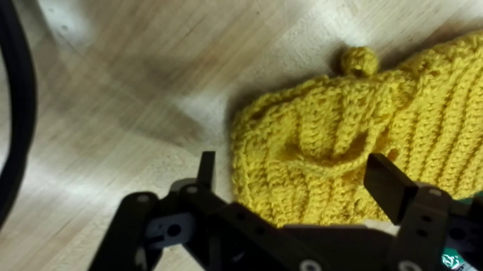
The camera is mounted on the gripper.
1. Quick check: width of the small knitted knob at column 359, row 61? Answer in inches. Use a full sentence.
A grasp on the small knitted knob at column 359, row 61 requires a jaw opening of about 0.8 inches.
2. Is the yellow cloth at column 309, row 195 farther from the camera than the wooden table at column 151, row 158, or is it the other way around? Use a full sentence.
Comparing the yellow cloth at column 309, row 195 with the wooden table at column 151, row 158, the object at greater depth is the yellow cloth.
